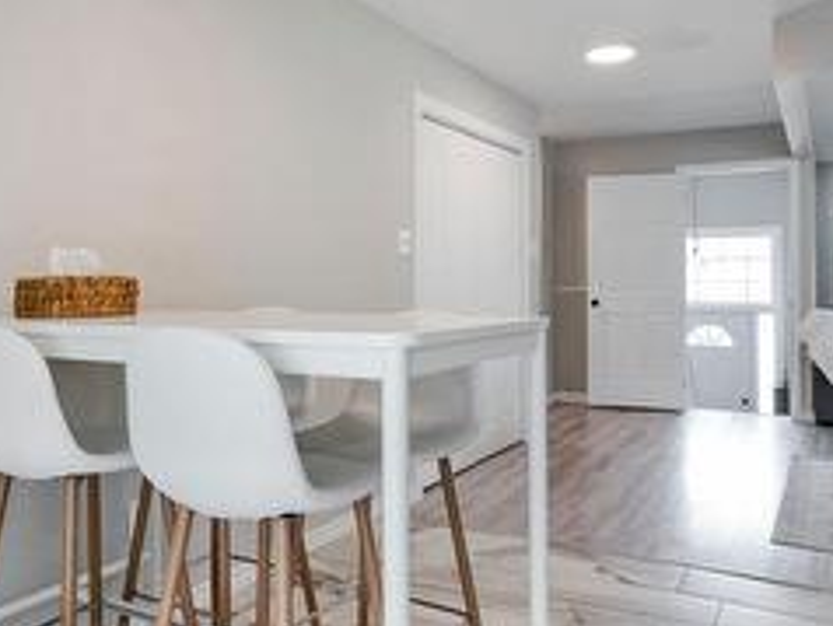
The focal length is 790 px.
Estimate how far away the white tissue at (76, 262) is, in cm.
200.8
